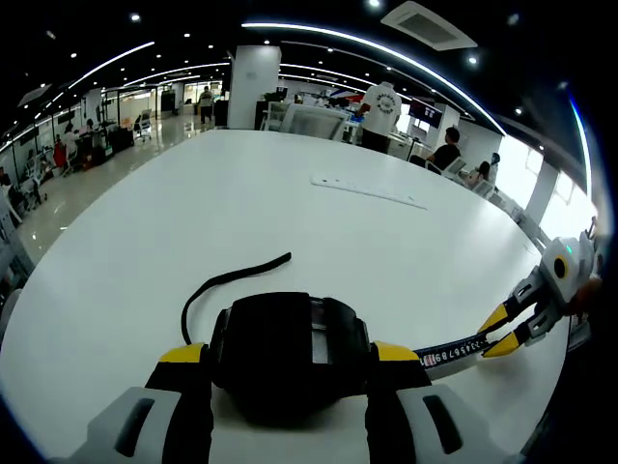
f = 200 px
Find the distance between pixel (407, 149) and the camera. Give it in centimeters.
342.4 centimeters
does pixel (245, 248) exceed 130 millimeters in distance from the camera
yes
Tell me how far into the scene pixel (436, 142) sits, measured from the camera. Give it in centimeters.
369.0 centimeters
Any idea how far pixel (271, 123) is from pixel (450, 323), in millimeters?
3331 millimeters
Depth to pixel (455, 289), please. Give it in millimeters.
227 millimeters
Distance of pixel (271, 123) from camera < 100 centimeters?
no
